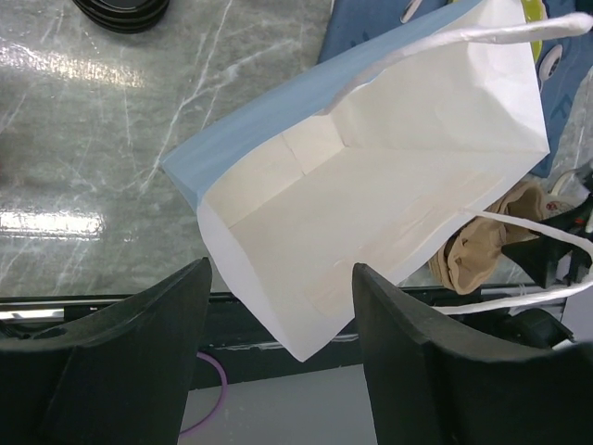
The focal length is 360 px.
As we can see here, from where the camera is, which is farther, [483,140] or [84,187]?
[84,187]

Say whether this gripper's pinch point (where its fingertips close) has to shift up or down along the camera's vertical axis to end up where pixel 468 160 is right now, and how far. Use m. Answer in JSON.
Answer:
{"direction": "up", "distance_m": 0.067}

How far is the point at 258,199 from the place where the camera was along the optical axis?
0.451 metres

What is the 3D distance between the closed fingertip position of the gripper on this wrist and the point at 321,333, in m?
0.073

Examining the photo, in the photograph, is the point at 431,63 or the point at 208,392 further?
the point at 208,392

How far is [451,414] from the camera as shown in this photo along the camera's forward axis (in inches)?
2.37

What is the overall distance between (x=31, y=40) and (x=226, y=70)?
0.180 m

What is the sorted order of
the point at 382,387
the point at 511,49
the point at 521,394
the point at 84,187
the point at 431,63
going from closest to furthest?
the point at 521,394, the point at 382,387, the point at 511,49, the point at 431,63, the point at 84,187

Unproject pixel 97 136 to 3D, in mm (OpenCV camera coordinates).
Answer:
(-201, -90, 366)

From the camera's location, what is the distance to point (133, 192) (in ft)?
1.285

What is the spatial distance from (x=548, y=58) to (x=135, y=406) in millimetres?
739

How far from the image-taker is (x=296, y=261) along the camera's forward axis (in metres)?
0.283

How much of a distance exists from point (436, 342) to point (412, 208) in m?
0.208

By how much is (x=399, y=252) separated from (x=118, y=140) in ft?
1.006

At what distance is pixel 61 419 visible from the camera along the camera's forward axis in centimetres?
6.1

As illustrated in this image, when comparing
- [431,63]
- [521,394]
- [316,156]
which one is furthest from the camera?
[316,156]

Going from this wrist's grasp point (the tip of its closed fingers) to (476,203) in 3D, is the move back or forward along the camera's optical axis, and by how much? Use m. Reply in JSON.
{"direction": "forward", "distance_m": 0.082}

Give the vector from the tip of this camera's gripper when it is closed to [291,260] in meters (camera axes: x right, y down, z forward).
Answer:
(0.003, 0.010, 0.140)

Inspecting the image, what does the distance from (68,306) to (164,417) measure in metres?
0.359

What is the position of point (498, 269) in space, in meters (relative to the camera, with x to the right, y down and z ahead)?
(0.377, 0.082, 0.666)

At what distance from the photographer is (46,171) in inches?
14.01

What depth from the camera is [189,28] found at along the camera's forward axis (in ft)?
1.238

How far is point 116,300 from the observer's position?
410 millimetres

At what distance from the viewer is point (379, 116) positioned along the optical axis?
377 millimetres

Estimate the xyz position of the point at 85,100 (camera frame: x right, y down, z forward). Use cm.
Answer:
(-20.7, -12.3, 35.5)

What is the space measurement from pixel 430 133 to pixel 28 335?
17.47 inches

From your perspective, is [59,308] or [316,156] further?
[316,156]
